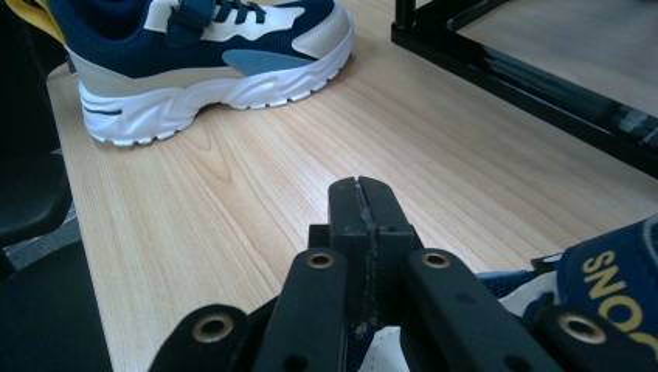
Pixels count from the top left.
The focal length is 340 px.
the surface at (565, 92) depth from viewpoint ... 21 centimeters
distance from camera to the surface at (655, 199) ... 17 centimeters
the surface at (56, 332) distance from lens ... 26 centimeters
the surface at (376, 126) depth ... 24 centimeters
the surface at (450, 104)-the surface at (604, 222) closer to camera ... the surface at (604, 222)
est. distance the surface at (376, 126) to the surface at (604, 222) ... 14 centimeters
